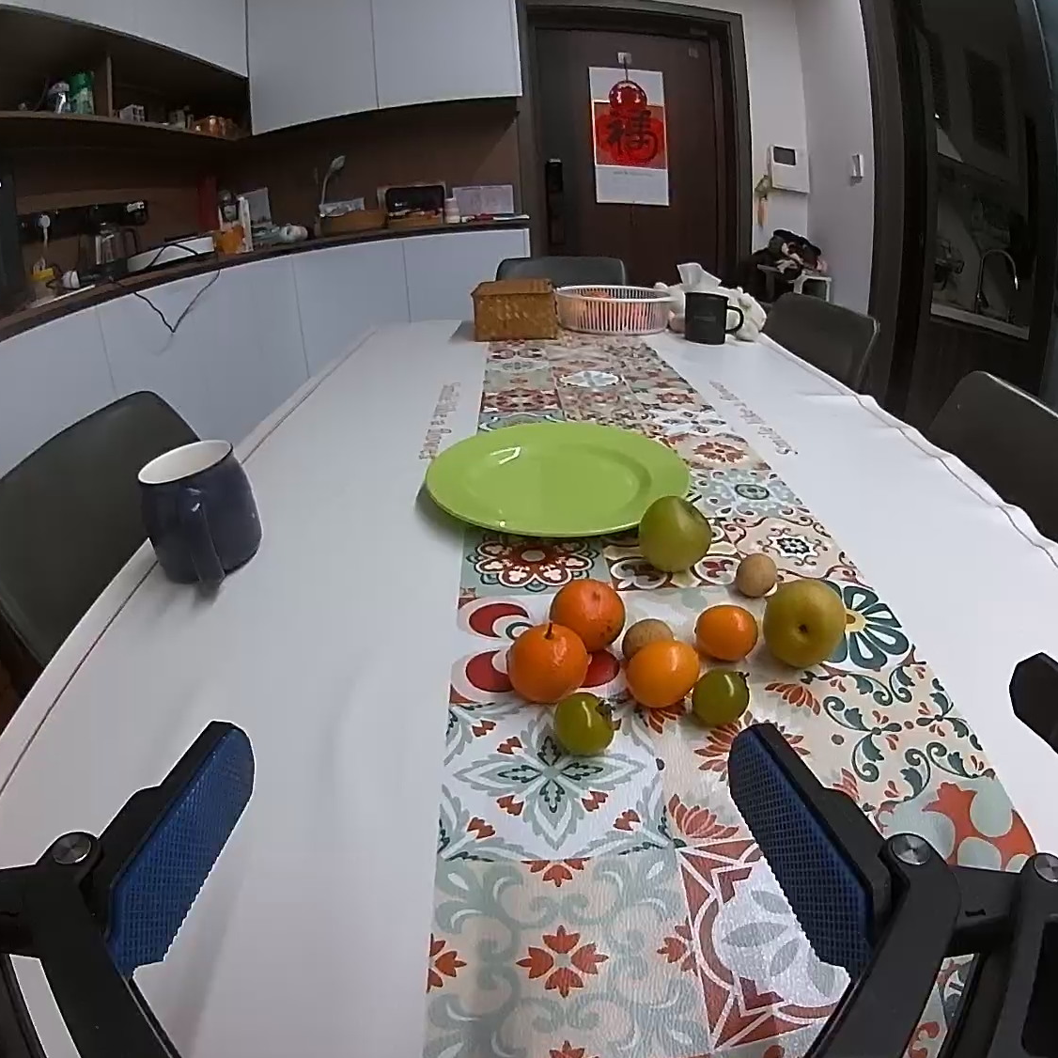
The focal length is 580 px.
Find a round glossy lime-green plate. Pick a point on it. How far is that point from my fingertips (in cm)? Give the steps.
Where the fingertips would meet: pixel (489, 714), depth ≈ 13.1 cm
Round glossy lime-green plate: pixel (546, 478), depth ≈ 49.2 cm
Forward = object depth - fingertip depth = 49.2 - 13.1 = 36.1 cm
Right of the fingertips ≈ 4.8 cm
Down from the fingertips ≈ -10.8 cm
Distance = √(forward² + right² + down²) = √(36.1² + 4.8² + (-10.8)²) = 38.0 cm
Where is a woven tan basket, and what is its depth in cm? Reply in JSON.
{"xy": [515, 308], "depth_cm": 100.1}
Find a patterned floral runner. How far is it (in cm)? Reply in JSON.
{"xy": [625, 974], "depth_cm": 16.6}
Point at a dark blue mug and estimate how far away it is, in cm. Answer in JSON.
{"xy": [202, 521], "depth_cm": 35.1}
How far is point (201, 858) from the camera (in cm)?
8.2
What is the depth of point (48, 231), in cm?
102.0
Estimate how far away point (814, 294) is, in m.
1.862
